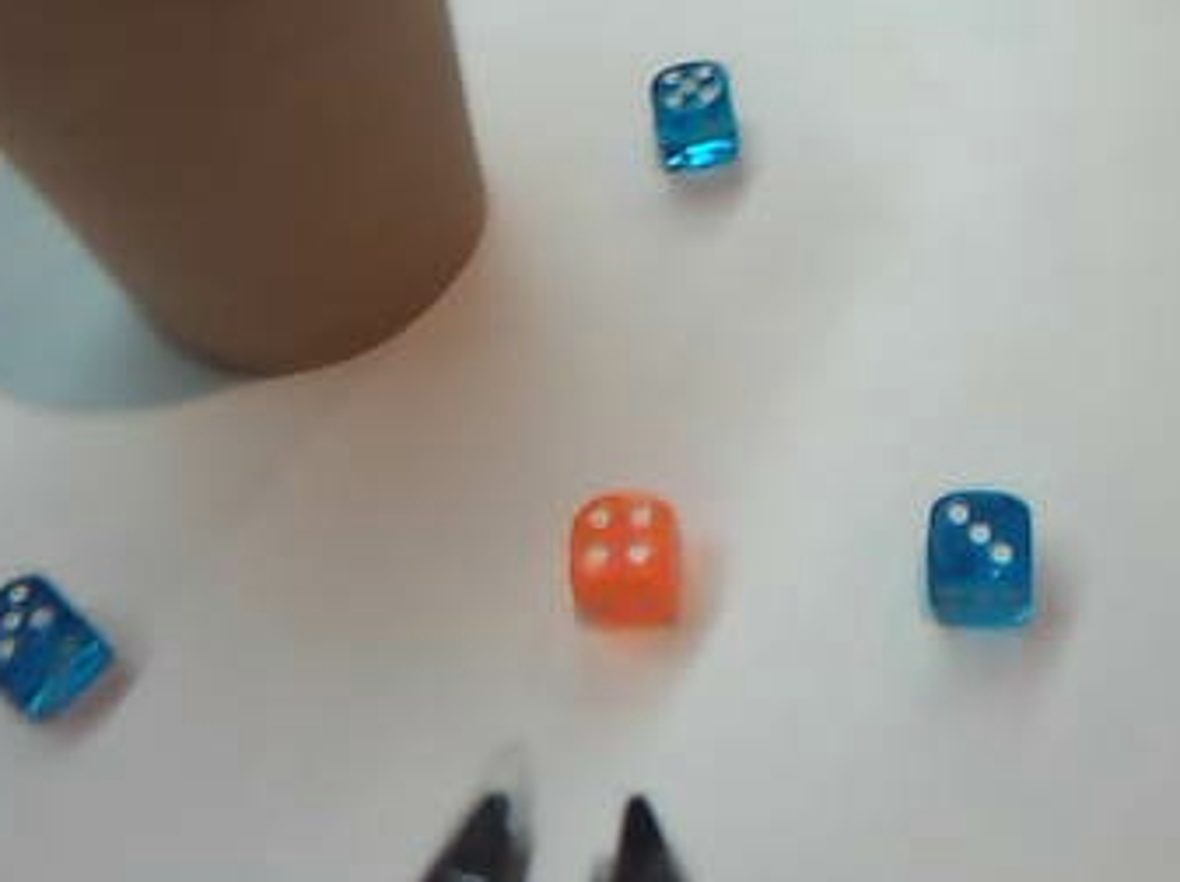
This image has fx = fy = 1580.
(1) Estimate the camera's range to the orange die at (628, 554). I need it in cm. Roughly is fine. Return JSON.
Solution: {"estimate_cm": 18}
